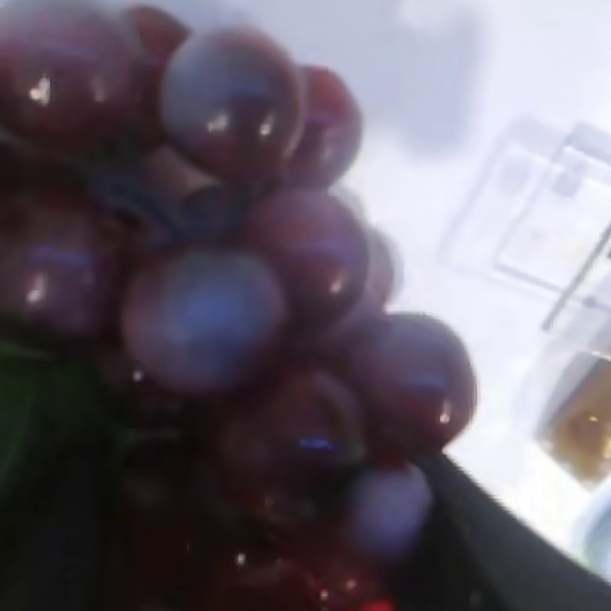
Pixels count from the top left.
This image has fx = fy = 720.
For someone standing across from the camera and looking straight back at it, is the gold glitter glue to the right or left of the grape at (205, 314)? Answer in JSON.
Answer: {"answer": "left"}
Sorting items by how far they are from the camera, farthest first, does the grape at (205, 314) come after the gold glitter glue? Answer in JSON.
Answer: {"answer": "yes"}
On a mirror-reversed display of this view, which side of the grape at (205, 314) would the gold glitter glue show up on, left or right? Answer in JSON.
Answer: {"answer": "left"}
